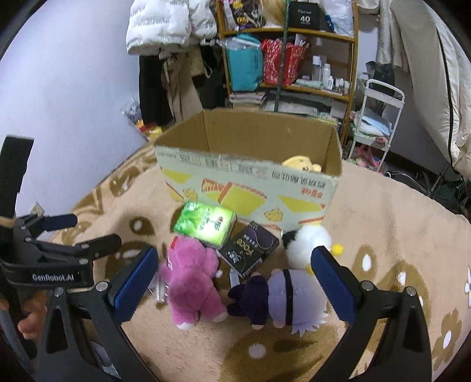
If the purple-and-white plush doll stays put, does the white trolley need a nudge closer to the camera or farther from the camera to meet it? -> closer
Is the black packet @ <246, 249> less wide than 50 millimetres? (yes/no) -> no
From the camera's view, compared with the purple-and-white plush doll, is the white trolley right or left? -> right
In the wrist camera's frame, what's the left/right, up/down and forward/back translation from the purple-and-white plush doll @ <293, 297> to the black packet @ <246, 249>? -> left 43 millimetres / up 33 millimetres / forward 64 millimetres
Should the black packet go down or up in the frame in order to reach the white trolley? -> up
